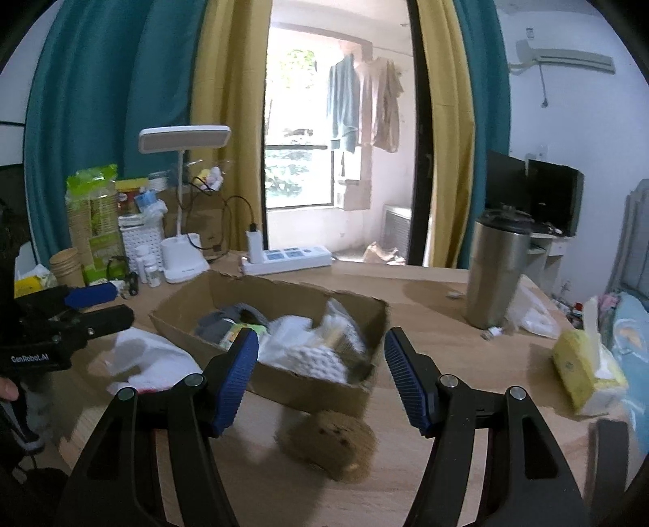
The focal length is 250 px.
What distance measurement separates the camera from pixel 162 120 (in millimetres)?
548

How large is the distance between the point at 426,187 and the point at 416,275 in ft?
2.83

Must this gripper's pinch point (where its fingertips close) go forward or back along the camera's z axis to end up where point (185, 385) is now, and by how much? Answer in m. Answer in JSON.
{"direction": "back", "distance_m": 0.060}

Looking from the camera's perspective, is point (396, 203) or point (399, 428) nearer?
point (399, 428)

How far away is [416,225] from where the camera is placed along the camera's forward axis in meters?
1.25

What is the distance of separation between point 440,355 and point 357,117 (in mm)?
1559

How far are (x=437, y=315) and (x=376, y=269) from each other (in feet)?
0.64

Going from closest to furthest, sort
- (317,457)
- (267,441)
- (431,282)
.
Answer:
(317,457), (267,441), (431,282)

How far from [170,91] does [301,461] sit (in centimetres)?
89.5

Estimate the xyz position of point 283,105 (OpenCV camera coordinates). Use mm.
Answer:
(-313, -1346, 1791)

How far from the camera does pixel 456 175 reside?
0.84m

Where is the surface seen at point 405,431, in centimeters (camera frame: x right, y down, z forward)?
(7.7, 15.2, 18.3)

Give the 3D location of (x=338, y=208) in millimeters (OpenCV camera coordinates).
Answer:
(187, -581, 2551)

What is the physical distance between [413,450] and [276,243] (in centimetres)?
239.5

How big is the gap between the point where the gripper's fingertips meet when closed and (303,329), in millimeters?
164

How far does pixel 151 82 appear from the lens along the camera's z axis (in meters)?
0.46

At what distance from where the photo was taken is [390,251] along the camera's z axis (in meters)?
2.61

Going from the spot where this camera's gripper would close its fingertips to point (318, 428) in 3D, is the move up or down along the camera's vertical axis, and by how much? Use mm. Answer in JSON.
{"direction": "down", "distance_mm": 92}

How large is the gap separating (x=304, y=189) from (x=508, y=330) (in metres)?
2.36

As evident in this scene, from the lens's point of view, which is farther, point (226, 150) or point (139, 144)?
point (226, 150)

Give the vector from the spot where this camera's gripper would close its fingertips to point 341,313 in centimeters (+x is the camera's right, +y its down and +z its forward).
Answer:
(2.0, 1.3, 12.1)

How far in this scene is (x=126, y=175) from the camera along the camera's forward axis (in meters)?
0.56

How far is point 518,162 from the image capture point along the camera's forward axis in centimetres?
114.2

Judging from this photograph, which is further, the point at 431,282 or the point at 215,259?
the point at 215,259

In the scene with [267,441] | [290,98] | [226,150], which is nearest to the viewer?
[267,441]

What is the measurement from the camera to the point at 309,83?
5.198 feet

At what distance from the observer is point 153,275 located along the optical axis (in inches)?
16.64
